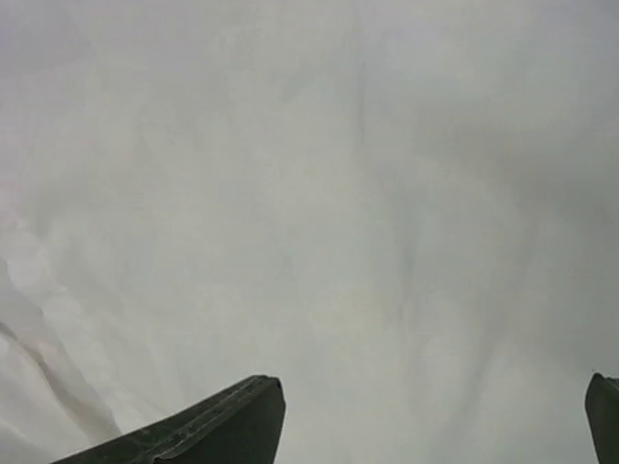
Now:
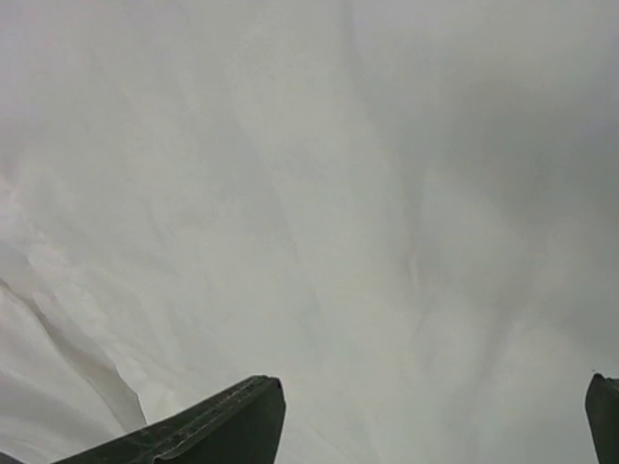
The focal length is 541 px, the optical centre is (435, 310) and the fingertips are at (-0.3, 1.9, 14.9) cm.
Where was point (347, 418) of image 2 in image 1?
[336, 458]
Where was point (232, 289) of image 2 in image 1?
[235, 333]
